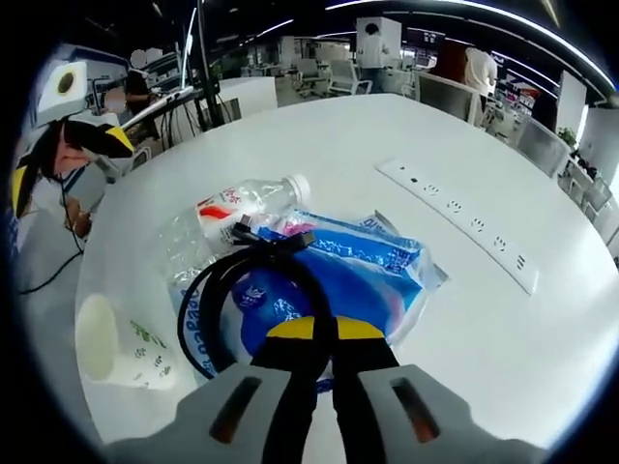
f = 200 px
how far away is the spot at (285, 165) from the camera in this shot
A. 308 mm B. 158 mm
A
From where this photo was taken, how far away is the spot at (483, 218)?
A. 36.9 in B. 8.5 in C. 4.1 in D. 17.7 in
B
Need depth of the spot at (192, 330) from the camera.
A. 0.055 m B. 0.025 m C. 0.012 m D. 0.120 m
D
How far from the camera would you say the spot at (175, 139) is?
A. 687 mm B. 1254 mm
B
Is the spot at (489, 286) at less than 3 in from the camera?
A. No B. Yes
A
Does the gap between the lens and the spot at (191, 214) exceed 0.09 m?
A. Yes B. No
A
